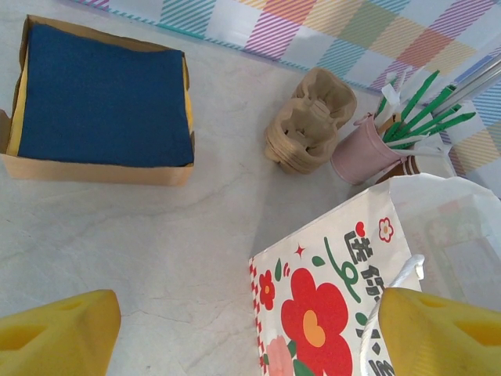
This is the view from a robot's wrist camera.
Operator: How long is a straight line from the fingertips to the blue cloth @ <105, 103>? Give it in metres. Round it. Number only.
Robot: 0.40
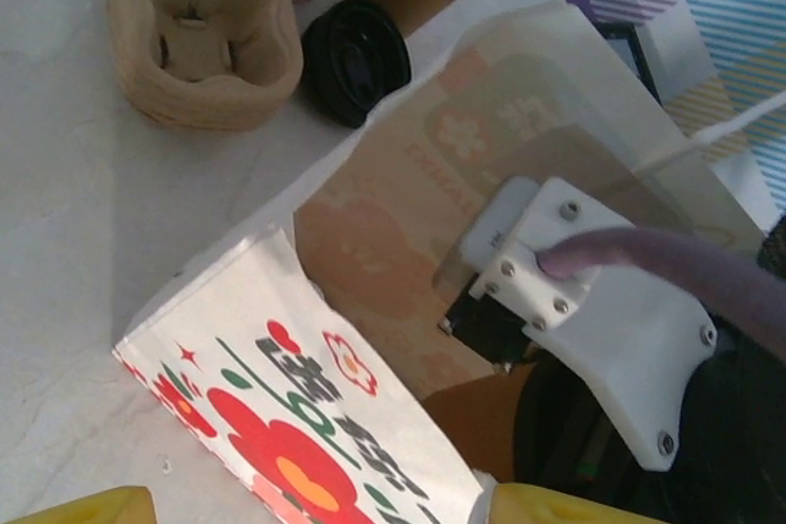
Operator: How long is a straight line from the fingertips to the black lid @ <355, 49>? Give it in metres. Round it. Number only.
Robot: 0.42
